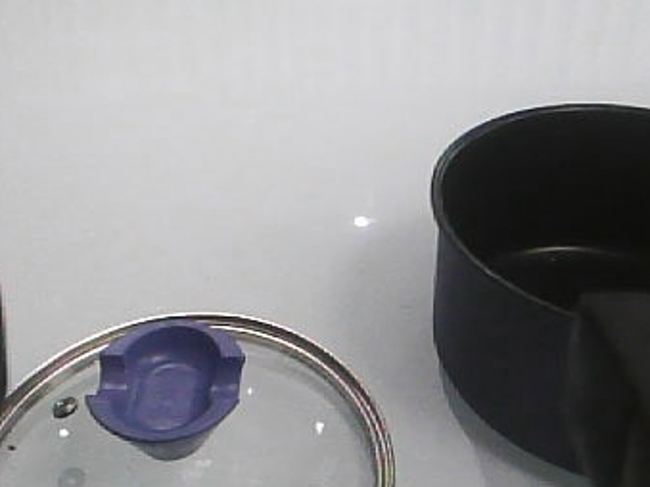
### Depth of the spot at (432, 37) minus depth of the spot at (286, 418)? Roughly is fine. Don't use digits.
thirty-two centimetres

### Given the spot at (395, 254) and the spot at (282, 98), return the one closer to the camera.
the spot at (395, 254)

### Where along the depth axis is the spot at (637, 35), counting from the camera? Roughly is fine. Don't use digits.
seventy-four centimetres

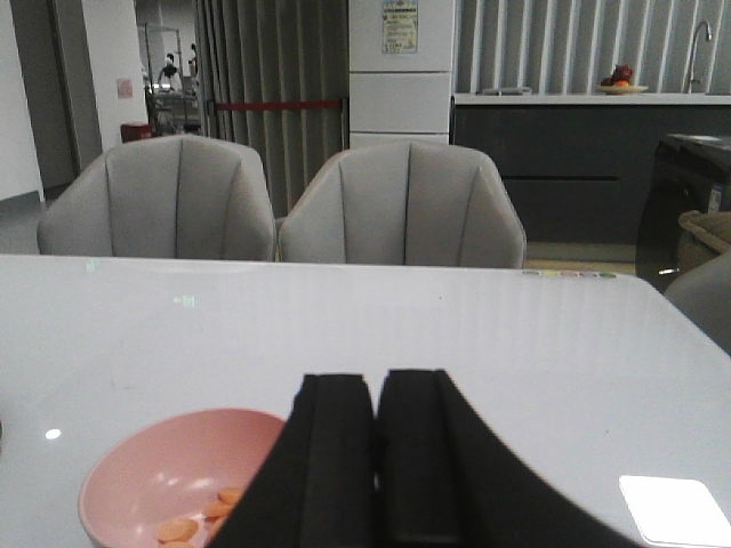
### Given the spot at (281, 434) and the spot at (359, 361), return the one closer to the camera.
the spot at (281, 434)

### Where along the depth axis is the spot at (127, 331), counting from the camera? Roughly is fine. Don't use digits.
sixty-seven centimetres

